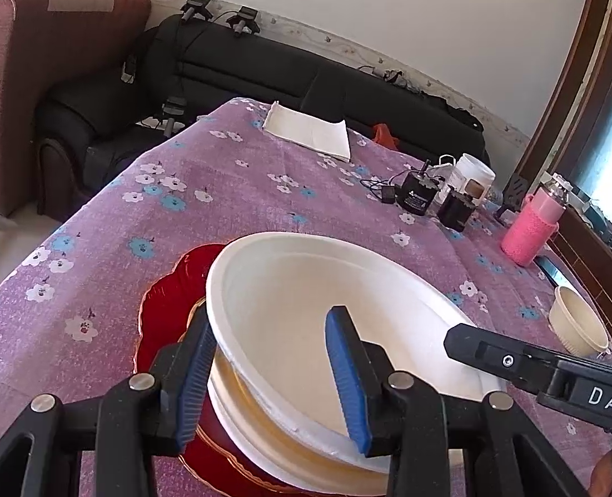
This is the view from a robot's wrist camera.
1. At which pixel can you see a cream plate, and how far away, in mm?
x=307, y=463, 94 millimeters
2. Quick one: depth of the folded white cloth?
The scene depth at the folded white cloth is 676 millimeters.
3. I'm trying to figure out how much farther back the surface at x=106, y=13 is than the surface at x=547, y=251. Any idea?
The extra depth of the surface at x=106, y=13 over the surface at x=547, y=251 is 320 millimeters.
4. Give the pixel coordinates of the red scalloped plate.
x=174, y=302
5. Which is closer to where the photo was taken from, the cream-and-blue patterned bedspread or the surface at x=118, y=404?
I can't spot any cream-and-blue patterned bedspread.
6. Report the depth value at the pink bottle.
From the lens, the pink bottle is about 546 millimeters away.
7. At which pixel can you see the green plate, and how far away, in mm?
The camera can't see the green plate from here.
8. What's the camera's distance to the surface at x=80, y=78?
The surface at x=80, y=78 is at a depth of 1056 millimeters.
